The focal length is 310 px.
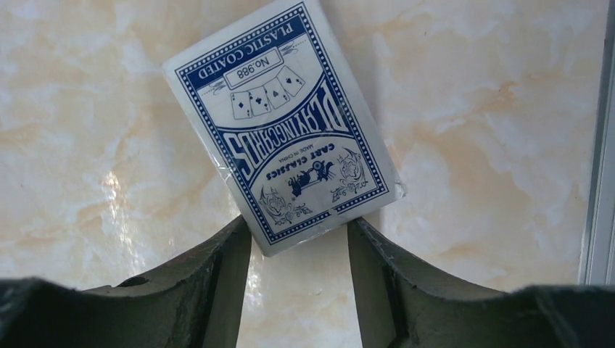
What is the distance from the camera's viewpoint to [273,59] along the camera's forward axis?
0.369 feet

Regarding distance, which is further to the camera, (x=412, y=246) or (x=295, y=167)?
(x=412, y=246)

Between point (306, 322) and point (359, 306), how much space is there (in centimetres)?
5.7

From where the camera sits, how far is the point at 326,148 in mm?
119

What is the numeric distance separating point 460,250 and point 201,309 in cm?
12.7

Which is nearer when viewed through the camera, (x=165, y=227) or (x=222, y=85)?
(x=222, y=85)

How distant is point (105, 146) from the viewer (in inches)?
5.73

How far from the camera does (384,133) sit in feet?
0.463

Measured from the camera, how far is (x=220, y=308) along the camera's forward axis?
0.092 meters

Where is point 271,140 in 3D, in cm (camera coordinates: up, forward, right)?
(1.3, 11.8, -1.4)

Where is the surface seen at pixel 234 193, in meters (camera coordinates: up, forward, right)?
(-0.007, 0.124, -0.029)

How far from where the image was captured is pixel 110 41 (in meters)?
0.135

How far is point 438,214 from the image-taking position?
0.488 feet

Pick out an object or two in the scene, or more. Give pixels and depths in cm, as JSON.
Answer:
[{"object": "small blue-white card packet", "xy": [279, 123], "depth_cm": 11.7}, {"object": "metal frame rail", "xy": [598, 145], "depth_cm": 14.0}, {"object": "table", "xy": [299, 301], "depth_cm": 16.1}]

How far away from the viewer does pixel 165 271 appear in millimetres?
80

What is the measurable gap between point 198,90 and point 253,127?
24mm

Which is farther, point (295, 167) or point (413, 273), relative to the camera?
point (295, 167)

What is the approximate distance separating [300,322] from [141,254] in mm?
89
